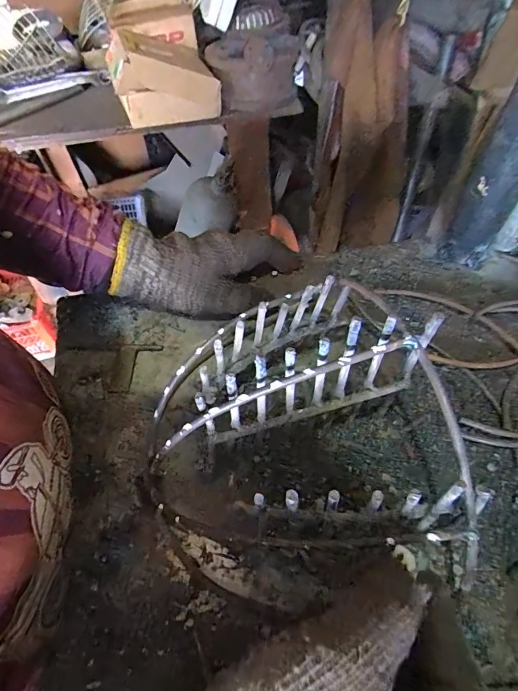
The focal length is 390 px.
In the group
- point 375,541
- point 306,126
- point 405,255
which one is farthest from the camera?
point 306,126

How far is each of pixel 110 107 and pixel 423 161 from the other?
896 millimetres

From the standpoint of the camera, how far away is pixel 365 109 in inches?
29.62

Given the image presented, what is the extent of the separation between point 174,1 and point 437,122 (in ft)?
2.469

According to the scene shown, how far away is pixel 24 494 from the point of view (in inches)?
8.08

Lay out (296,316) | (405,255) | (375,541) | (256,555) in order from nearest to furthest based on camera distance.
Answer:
1. (375,541)
2. (256,555)
3. (296,316)
4. (405,255)

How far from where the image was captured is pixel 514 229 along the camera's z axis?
41.5 centimetres

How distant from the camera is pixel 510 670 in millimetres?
230

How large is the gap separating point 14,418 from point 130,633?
148 millimetres

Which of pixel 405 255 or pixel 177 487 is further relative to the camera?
pixel 405 255

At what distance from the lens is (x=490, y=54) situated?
2.213 ft

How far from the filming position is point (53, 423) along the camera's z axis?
24.6 centimetres

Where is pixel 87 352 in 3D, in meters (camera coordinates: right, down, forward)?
(-0.154, 0.006, 0.356)

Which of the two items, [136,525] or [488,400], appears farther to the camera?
[488,400]

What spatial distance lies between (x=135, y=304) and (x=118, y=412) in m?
0.114

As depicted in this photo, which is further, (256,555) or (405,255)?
(405,255)

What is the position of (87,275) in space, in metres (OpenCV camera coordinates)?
(-0.149, -0.061, 0.343)

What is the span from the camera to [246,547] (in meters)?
0.270

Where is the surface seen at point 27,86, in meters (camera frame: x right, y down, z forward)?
(-0.633, -0.706, 1.077)

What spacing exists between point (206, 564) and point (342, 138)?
0.883 m

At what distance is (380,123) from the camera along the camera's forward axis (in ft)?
2.486

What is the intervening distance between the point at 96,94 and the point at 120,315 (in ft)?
3.587

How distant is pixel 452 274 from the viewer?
424 millimetres
